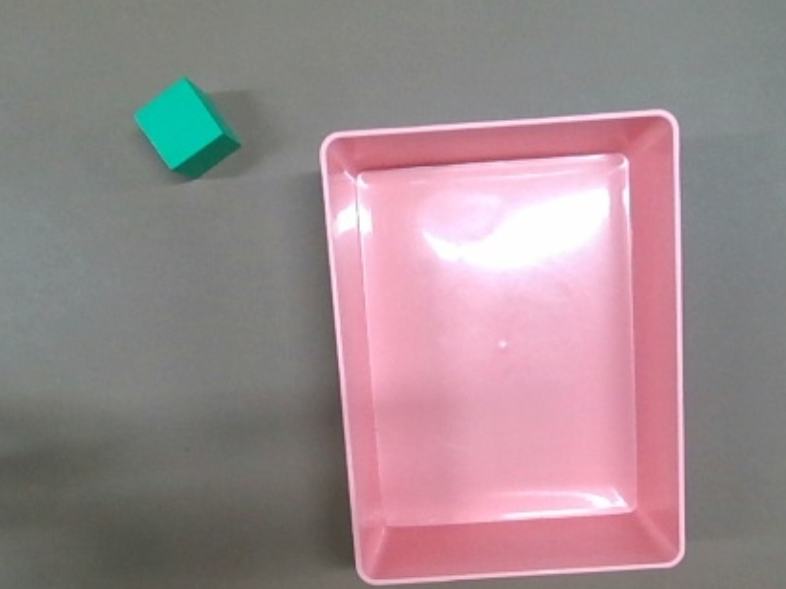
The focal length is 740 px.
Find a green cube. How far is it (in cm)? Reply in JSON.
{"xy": [182, 125], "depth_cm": 54.3}
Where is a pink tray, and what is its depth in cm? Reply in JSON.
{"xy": [505, 259], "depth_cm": 60.2}
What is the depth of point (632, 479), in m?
0.631
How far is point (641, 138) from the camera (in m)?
0.536
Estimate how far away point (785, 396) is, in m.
0.619
